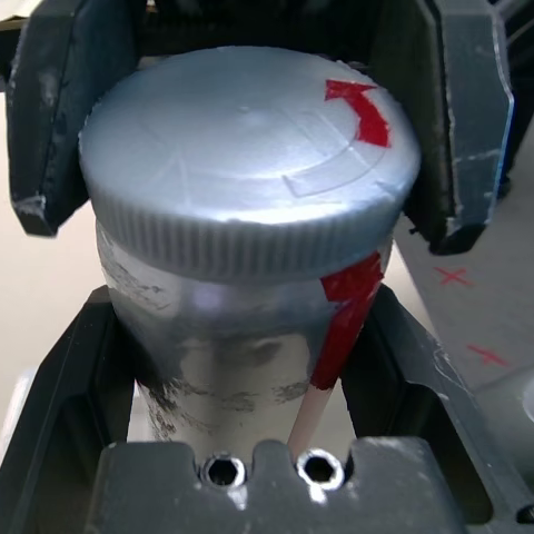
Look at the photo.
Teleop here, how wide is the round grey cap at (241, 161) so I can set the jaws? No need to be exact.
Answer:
6 cm
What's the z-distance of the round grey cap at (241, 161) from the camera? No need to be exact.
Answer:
7 cm
